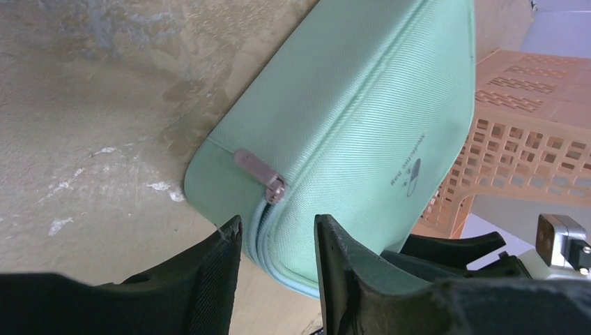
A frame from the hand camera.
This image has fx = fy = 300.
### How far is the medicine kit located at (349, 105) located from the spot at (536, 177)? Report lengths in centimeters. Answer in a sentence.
A straight line from the medicine kit located at (349, 105) to the spot at (536, 177) would be 35.7 centimeters long.

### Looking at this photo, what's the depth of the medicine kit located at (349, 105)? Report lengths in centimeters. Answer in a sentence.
The camera's distance to the medicine kit located at (349, 105) comes out to 18.0 centimeters.

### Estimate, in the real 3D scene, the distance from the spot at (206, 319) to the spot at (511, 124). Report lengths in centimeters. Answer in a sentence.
As the crow flies, the spot at (206, 319) to the spot at (511, 124) is 44.0 centimeters.

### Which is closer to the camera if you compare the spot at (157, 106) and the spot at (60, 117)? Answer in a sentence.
Between the spot at (157, 106) and the spot at (60, 117), the one more in the foreground is the spot at (60, 117).

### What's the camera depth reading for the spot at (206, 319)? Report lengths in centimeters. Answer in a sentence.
From the lens, the spot at (206, 319) is about 7.9 centimeters away.

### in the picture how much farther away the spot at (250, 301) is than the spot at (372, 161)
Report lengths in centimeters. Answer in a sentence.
Subtracting the depth of the spot at (372, 161) from that of the spot at (250, 301) gives 12.6 centimeters.

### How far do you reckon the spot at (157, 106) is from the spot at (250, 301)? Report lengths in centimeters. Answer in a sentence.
The segment joining the spot at (157, 106) and the spot at (250, 301) has a length of 24.0 centimeters.

